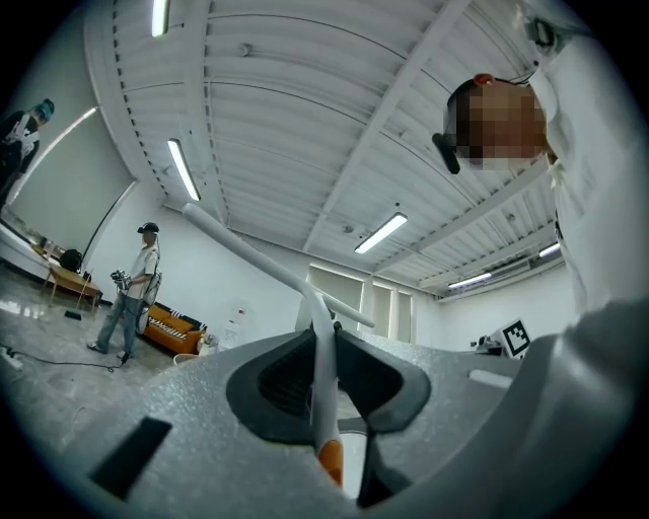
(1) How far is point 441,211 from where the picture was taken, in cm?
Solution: 188.5 centimeters
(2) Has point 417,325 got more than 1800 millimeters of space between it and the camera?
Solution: yes
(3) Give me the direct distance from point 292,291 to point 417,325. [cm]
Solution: 386.3 centimeters
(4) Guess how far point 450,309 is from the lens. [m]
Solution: 4.300 meters
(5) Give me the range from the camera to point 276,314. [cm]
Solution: 285.5 centimeters
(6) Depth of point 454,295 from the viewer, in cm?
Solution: 408.7 centimeters
